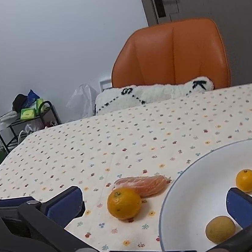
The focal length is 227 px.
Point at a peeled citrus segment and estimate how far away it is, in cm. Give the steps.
Position in the image: (144, 185)
Opposite edges: (141, 176), (142, 198)
Span in the image = √((142 - 141)² + (198 - 176)²) = 22 px
True span ≈ 2.8 cm
Distance = focal length · true span / span in the image = 227 · 2.8 / 22 = 28.9 cm
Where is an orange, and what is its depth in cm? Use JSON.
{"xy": [124, 203], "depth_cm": 24.2}
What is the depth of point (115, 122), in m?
0.50
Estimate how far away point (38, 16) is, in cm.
149.1
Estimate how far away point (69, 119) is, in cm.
196.8
